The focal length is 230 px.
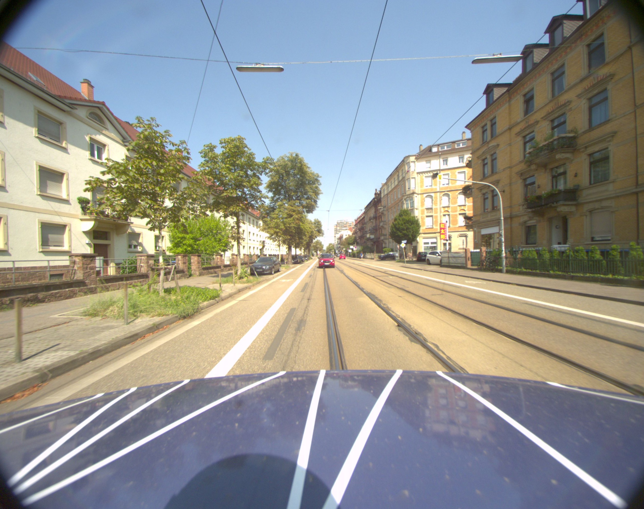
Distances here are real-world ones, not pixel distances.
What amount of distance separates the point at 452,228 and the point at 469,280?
110 ft

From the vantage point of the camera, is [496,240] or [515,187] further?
[496,240]

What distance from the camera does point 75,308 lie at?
704 centimetres

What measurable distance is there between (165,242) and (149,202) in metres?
17.7

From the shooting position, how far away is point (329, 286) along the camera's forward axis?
37.6 feet

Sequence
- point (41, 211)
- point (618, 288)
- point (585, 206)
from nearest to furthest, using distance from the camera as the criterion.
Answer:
point (618, 288), point (41, 211), point (585, 206)

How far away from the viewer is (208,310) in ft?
23.8

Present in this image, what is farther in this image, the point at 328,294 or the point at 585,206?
the point at 585,206

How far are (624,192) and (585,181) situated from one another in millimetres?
2405

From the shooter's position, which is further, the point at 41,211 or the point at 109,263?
the point at 109,263

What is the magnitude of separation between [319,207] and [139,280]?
2708cm

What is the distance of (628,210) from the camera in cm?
1268

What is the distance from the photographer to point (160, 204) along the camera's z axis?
668cm

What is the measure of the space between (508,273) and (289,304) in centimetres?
1363

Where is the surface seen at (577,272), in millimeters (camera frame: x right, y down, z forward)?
(11601, 692, 10322)

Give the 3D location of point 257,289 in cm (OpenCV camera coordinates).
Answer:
(-338, 165, 1165)

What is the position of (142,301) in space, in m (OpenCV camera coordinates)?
(-5.00, 1.23, 6.27)

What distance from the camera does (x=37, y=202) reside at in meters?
11.8

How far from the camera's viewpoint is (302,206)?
31223 millimetres

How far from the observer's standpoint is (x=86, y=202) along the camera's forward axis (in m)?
13.7

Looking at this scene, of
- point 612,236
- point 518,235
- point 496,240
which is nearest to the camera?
point 612,236

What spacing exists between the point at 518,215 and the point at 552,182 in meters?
3.31

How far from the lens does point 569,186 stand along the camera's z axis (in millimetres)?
15669
